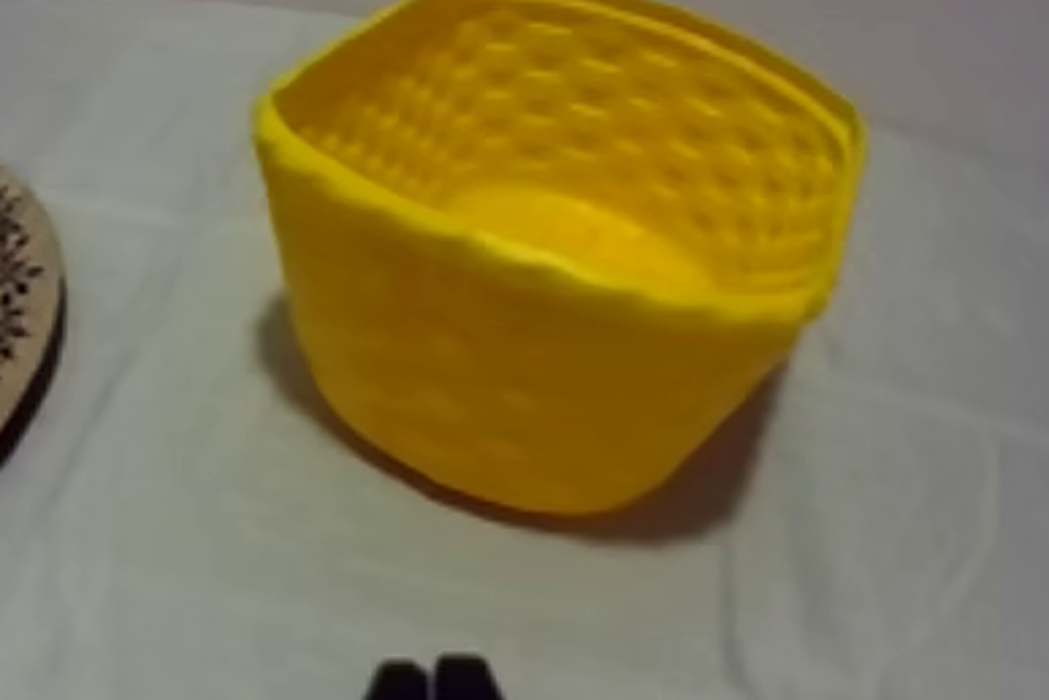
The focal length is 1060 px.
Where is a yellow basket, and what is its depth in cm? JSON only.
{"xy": [565, 169], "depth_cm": 47.0}
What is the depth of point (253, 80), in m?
0.527
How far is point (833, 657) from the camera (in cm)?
32.8
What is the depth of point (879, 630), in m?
0.339
